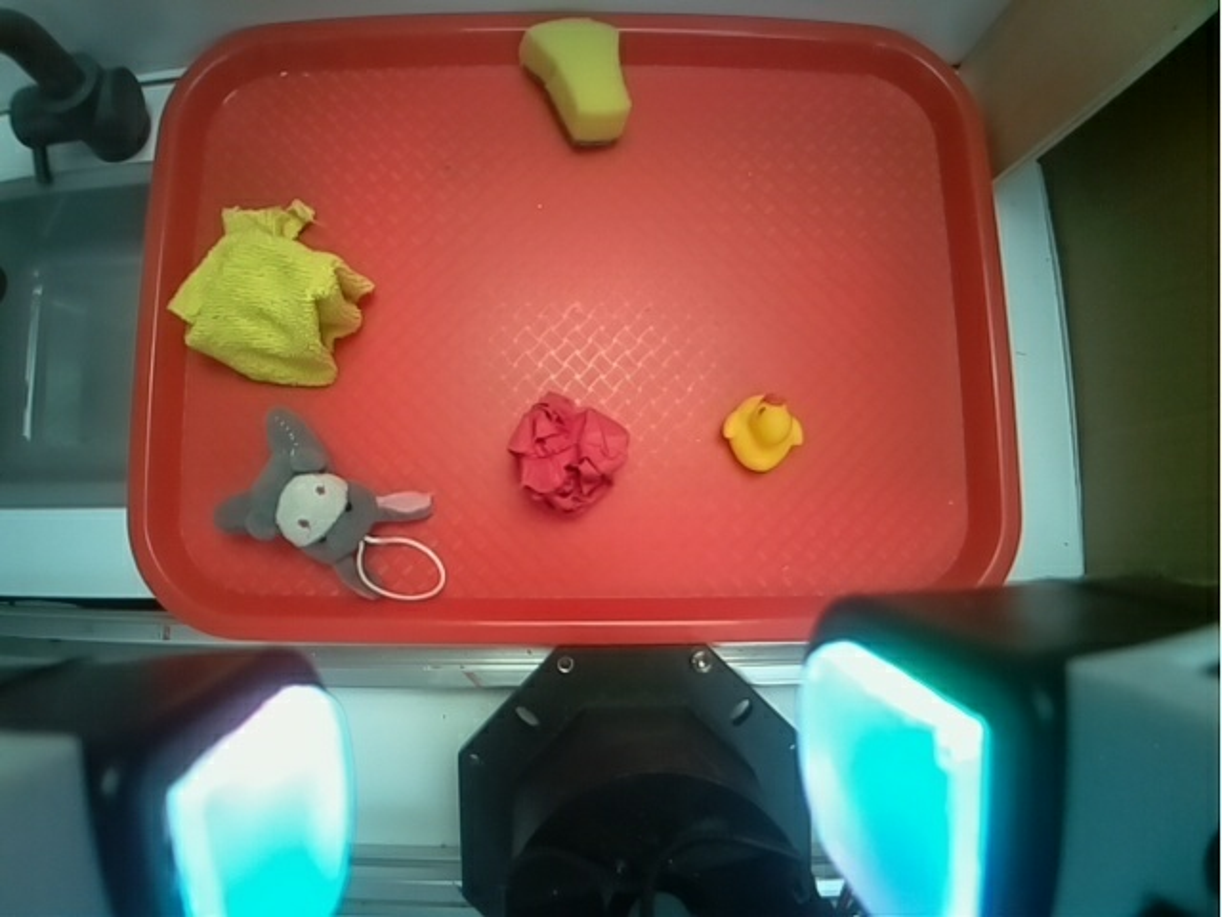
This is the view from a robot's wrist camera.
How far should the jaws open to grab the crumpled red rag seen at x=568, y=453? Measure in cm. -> 4.7 cm
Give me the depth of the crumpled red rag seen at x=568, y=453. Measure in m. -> 0.258 m
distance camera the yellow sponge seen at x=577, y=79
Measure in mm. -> 283 mm
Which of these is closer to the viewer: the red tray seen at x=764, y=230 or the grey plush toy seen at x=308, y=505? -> The grey plush toy
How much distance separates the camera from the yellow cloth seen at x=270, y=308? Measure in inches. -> 10.1 in
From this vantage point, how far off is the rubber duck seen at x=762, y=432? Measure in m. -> 0.286 m
